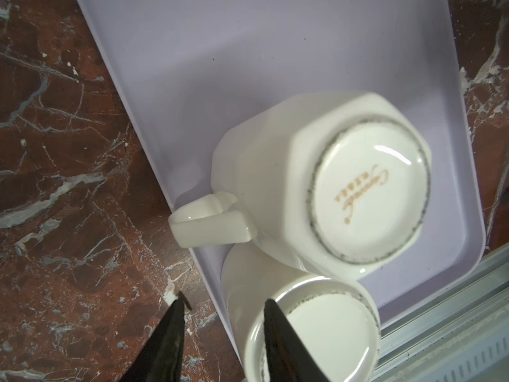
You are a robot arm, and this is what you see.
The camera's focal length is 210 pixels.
From the end effector fingertips to the mug near <322, 171> it is 7.0 centimeters.
